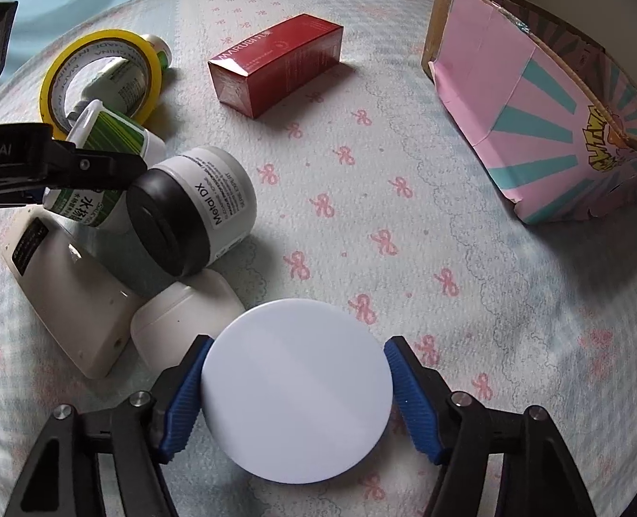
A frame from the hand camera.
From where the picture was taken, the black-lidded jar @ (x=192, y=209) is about 10.5 cm away.
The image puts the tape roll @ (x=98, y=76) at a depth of 14.6 cm.
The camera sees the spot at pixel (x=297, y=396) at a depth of 9.0 cm.
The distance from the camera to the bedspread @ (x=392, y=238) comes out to 15.4 cm.
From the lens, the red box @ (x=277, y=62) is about 15.7 cm away.
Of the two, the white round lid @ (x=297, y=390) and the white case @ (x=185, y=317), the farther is the white case.
